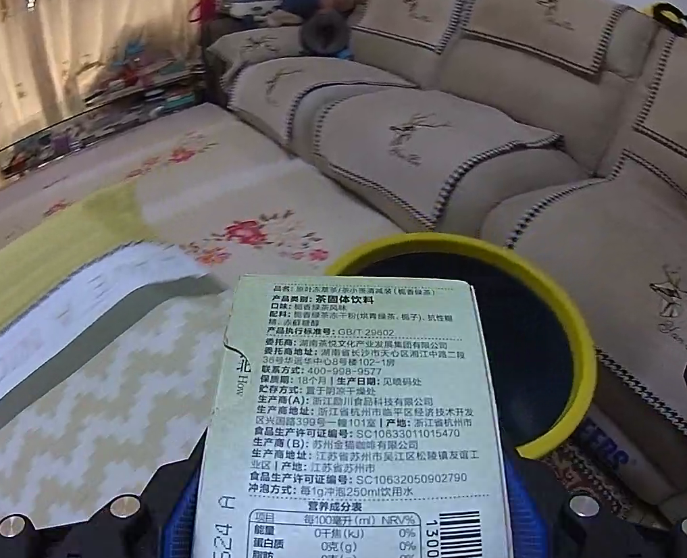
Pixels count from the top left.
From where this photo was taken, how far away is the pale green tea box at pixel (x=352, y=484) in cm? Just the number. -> 8.0
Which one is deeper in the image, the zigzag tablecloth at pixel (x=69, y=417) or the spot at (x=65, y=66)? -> spot at (x=65, y=66)
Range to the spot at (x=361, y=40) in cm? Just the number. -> 181.0
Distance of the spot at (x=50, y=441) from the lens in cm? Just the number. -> 17.3
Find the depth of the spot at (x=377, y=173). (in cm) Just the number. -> 114.0
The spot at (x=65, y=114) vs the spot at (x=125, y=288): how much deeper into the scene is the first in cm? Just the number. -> 181.8
